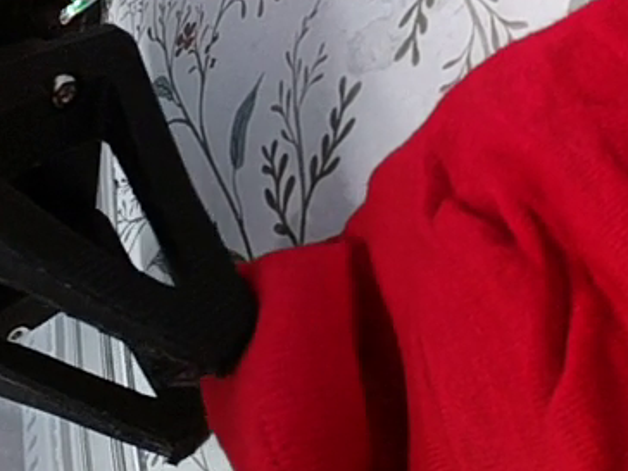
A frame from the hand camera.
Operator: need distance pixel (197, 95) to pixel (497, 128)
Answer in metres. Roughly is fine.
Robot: 0.13
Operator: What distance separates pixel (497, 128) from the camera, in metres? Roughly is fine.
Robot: 0.08
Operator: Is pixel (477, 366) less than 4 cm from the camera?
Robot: No
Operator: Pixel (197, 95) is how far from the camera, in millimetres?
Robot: 196
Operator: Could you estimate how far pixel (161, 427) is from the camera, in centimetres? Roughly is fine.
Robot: 12
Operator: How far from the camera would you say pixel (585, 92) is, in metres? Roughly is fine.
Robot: 0.08
